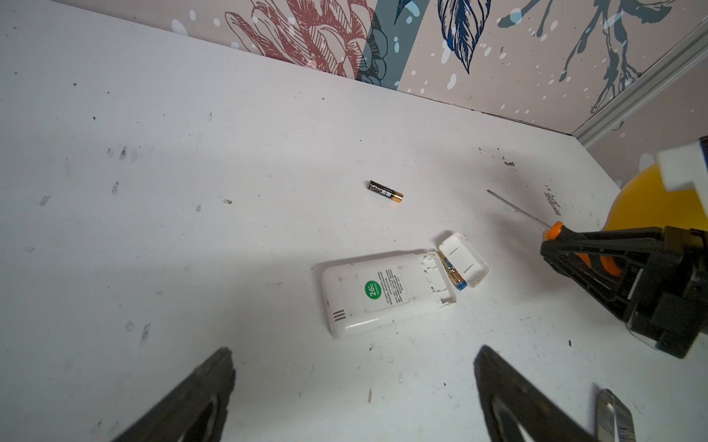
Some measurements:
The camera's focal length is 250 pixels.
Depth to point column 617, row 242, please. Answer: It's roughly 210 millimeters from the lens.
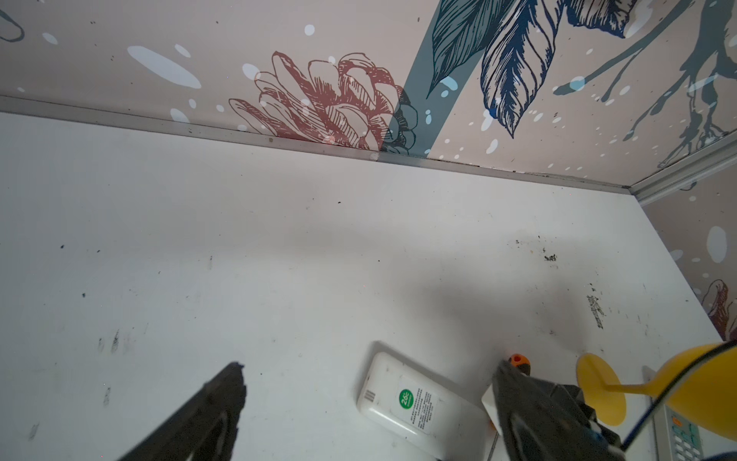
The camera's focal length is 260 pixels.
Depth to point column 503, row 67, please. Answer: It's roughly 341 millimeters from the lens.
